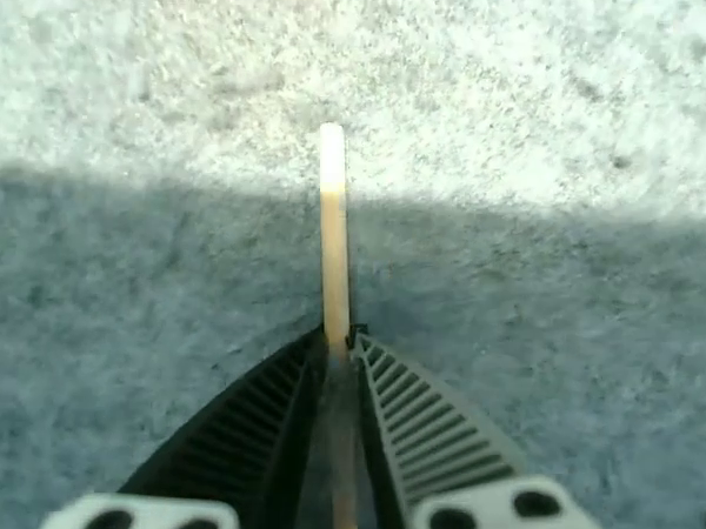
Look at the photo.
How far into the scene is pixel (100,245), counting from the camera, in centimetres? roughly 12.1 centimetres
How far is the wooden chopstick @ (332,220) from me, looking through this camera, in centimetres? roughly 12.0 centimetres
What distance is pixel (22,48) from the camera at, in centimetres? roughly 11.2 centimetres
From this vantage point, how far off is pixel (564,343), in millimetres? roughly 128 millimetres
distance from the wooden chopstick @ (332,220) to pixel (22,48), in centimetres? roughly 7.4 centimetres
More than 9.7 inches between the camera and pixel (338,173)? no
